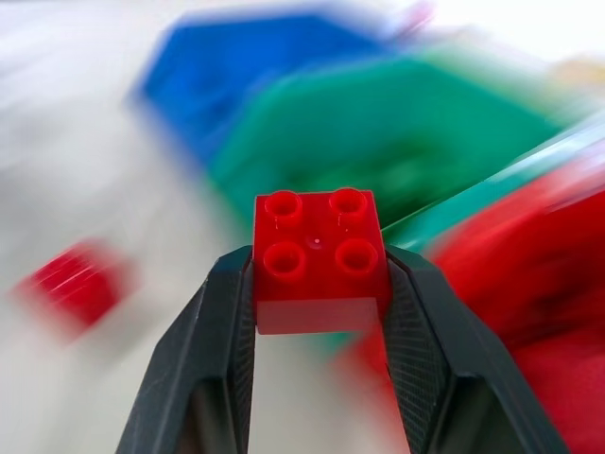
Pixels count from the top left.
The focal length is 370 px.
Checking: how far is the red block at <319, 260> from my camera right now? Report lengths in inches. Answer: 3.5 inches.
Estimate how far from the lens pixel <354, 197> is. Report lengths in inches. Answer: 3.8 inches.
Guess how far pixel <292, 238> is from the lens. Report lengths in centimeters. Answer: 9.2 centimeters.
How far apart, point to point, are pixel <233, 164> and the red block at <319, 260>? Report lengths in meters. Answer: 0.126 meters.
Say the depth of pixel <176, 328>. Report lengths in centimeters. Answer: 6.6 centimeters.
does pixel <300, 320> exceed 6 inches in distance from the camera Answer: No.
